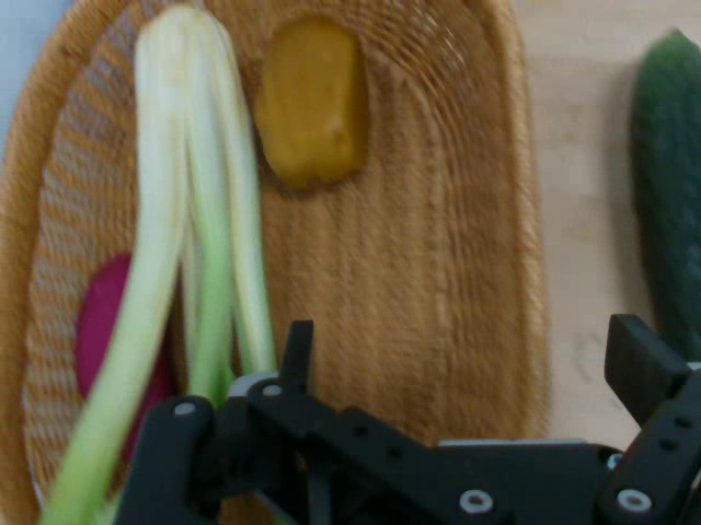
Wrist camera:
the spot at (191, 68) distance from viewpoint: 14.2 inches
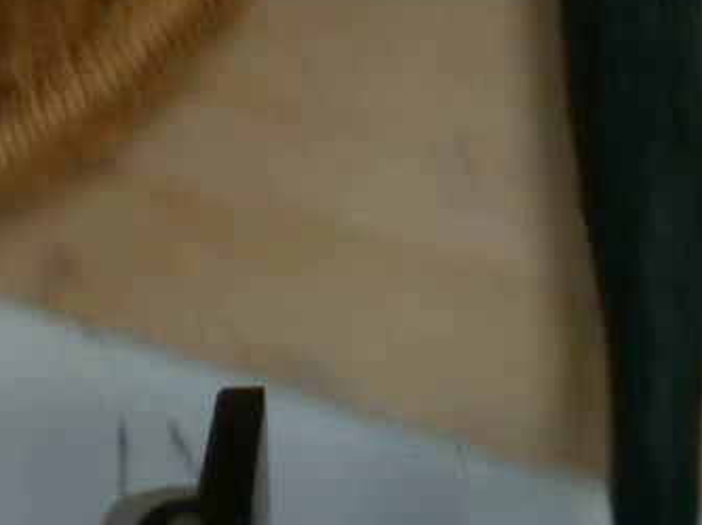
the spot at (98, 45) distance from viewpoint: 12.5 inches
